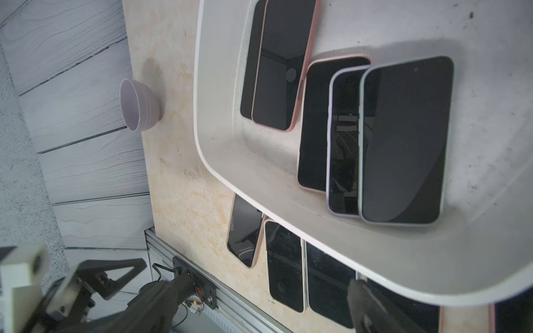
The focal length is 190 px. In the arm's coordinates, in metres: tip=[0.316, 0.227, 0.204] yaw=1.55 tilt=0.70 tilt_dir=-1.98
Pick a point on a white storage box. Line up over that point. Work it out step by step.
White storage box: at (461, 261)
Going straight down, the gripper lands at: (351, 193)
Gap right in the picture ≈ 0.097 m
Gap up in the picture ≈ -0.029 m
Picture right, in the arm's axes = (cos(yaw), sin(yaw)) = (cos(1.55), sin(1.55)) = (0.021, 1.000)
Picture up, in the arm's axes = (-sin(yaw), cos(yaw)) = (-1.000, 0.021)
Move = gap right × picture right + gap up × picture up = 0.097 × (0.021, 1.000) + (-0.029) × (-1.000, 0.021) = (0.031, 0.096) m
Goal = tip + move = (0.316, 0.227) + (0.031, 0.096) = (0.347, 0.323) m
Distance to move = √(0.031² + 0.096²) = 0.101 m
Lined up before moving (within 0.02 m)? 0.101 ≥ 0.02, so no
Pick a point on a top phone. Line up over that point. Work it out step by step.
Top phone: at (289, 21)
Going straight down, the gripper lands at: (351, 193)
Gap right in the picture ≈ -0.091 m
Gap up in the picture ≈ 0.196 m
Picture right, in the arm's axes = (cos(yaw), sin(yaw)) = (cos(1.55), sin(1.55)) = (0.021, 1.000)
Picture up, in the arm's axes = (-sin(yaw), cos(yaw)) = (-1.000, 0.021)
Move = gap right × picture right + gap up × picture up = -0.091 × (0.021, 1.000) + 0.196 × (-1.000, 0.021) = (-0.198, -0.087) m
Goal = tip + move = (0.316, 0.227) + (-0.198, -0.087) = (0.118, 0.140) m
Distance to move = √((-0.198)² + (-0.087)²) = 0.216 m
Lined up before moving (within 0.02 m)? 0.216 ≥ 0.02, so no
